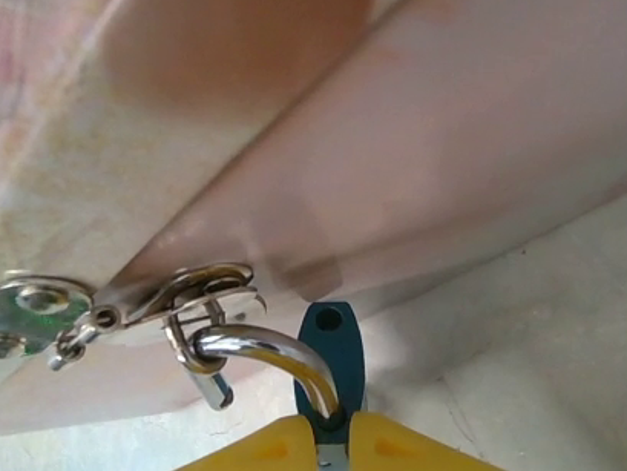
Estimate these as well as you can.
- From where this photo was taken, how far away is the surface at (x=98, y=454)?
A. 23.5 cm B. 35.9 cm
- A.
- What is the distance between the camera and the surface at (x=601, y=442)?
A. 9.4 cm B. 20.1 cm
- A.
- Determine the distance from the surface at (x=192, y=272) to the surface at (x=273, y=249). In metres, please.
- 0.012 m
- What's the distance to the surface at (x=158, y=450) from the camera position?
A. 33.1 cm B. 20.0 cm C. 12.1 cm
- B.
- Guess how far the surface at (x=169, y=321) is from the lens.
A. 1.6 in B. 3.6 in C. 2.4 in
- B.
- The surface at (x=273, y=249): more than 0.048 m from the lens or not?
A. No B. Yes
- B.
